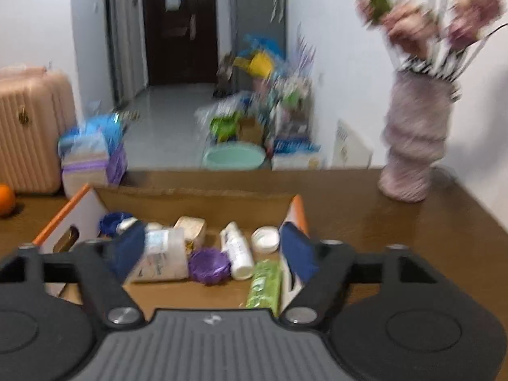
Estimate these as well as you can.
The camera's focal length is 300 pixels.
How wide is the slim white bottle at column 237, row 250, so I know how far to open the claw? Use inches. I'd put it at 1.3 in.
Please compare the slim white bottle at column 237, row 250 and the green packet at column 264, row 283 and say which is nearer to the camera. The green packet is closest.
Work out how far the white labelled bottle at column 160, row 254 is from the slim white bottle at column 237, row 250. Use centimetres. The distance is about 10.2 cm.
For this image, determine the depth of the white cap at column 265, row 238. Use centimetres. About 40.9 cm.
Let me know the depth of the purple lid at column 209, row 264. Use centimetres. The camera is 36.1 cm from the purple lid at column 209, row 264.
